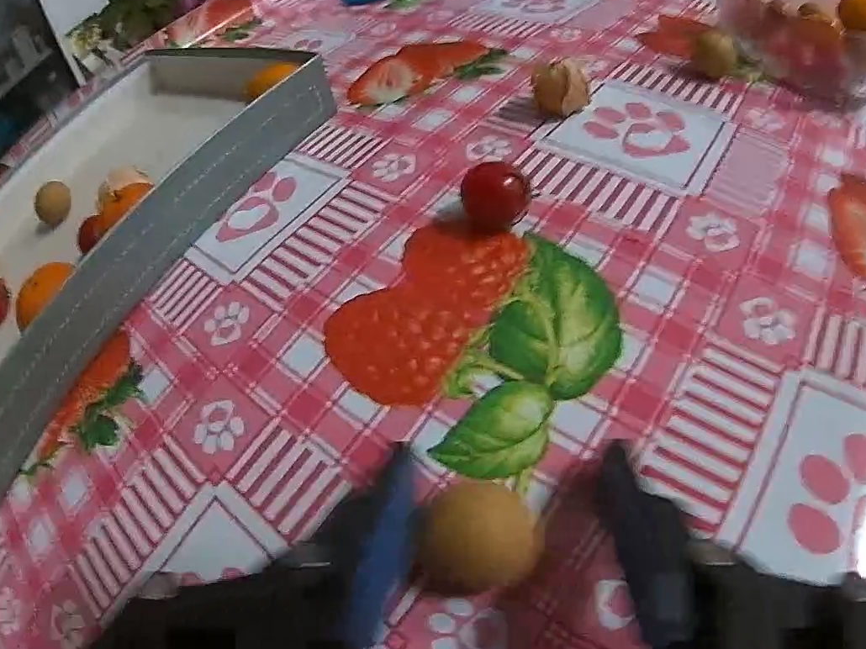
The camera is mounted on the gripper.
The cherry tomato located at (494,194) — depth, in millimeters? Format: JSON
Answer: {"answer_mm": 169}
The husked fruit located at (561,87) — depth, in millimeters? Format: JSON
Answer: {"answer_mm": 206}
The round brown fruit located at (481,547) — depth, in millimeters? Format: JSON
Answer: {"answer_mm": 103}
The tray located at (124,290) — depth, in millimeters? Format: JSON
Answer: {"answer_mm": 169}
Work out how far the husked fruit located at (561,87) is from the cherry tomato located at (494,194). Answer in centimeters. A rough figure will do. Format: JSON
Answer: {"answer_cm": 8}
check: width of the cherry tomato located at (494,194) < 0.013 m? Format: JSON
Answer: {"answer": false}
